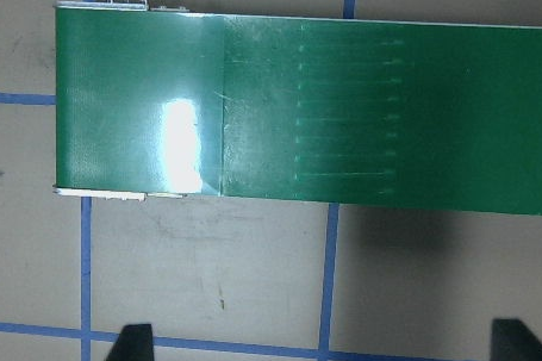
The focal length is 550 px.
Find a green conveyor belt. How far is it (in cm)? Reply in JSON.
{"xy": [392, 114], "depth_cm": 43.7}
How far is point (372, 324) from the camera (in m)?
0.54
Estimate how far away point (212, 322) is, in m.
0.55
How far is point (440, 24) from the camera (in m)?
0.42
